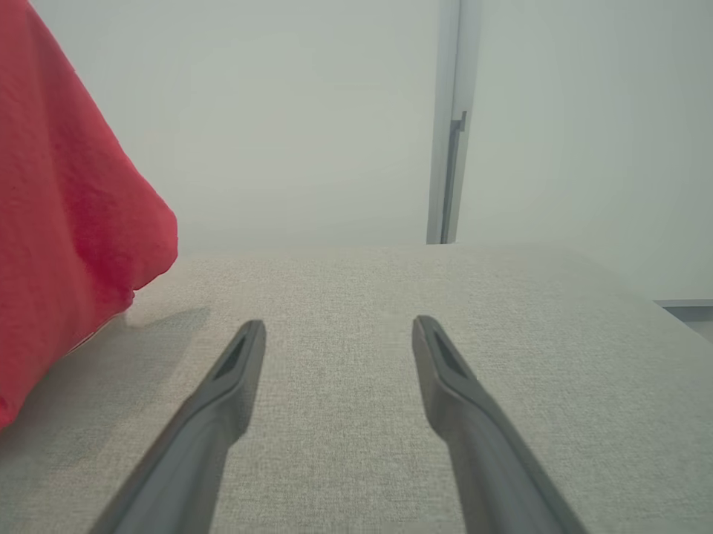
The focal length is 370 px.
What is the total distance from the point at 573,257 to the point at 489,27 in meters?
0.45

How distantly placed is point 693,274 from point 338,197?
2.757 feet

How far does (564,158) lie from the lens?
76.0 centimetres

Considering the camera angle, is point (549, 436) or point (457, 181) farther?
point (457, 181)

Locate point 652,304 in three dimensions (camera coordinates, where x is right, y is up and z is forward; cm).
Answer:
(29.3, -3.8, 37.2)

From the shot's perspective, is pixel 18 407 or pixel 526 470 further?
pixel 18 407

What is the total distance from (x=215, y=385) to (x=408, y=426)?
0.18 m

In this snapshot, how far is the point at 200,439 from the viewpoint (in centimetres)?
6.4

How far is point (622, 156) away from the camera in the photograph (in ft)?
2.49

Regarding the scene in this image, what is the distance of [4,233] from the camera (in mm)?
194

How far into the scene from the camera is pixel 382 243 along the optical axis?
2.733 feet

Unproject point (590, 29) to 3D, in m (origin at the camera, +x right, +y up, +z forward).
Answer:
(0.399, 0.407, 0.666)

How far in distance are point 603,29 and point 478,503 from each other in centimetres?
85.2

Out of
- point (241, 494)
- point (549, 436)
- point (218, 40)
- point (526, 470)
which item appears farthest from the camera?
point (218, 40)

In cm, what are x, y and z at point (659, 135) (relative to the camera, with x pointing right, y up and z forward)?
(57.9, 25.2, 73.9)

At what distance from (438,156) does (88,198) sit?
0.64 m

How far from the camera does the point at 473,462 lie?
6.6cm

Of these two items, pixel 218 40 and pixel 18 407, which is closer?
pixel 18 407

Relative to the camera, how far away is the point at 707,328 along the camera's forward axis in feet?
2.89

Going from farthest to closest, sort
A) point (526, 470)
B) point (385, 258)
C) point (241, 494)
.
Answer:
point (385, 258) > point (241, 494) > point (526, 470)

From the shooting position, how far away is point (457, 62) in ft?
2.26

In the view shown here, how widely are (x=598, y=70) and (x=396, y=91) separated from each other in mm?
360

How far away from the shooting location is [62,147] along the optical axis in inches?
9.01
